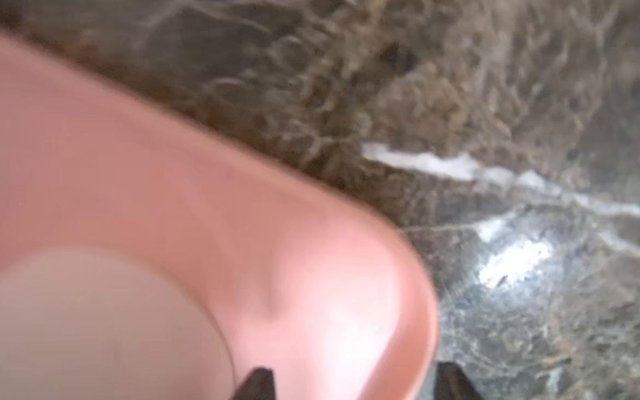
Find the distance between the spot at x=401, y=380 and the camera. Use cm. 10.8cm.
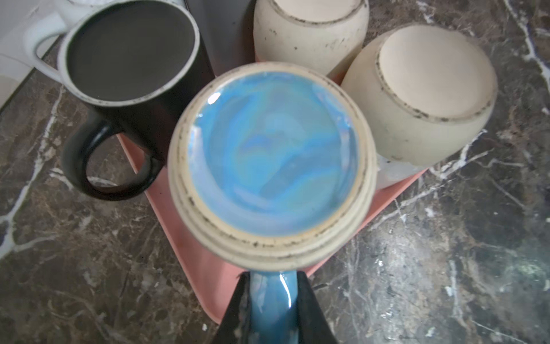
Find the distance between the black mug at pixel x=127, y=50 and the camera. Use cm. 11.2cm.
